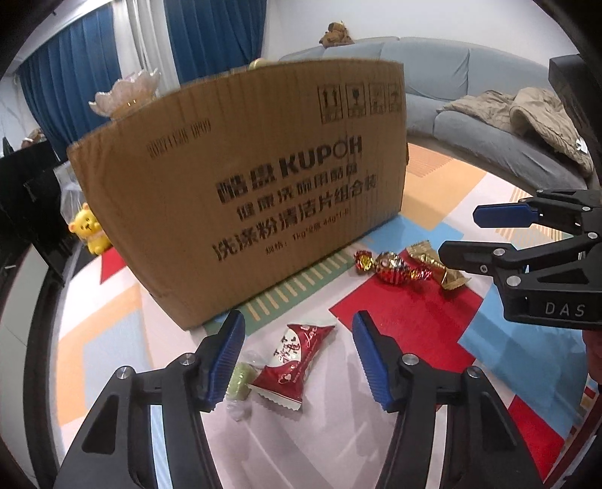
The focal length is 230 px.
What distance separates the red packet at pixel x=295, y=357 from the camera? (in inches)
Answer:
4.8 inches from the camera.
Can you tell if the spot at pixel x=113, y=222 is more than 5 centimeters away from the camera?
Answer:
Yes.
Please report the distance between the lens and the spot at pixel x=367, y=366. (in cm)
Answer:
The spot at pixel x=367, y=366 sits about 9.0 centimeters away.
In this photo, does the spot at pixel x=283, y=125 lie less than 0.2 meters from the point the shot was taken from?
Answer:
Yes.
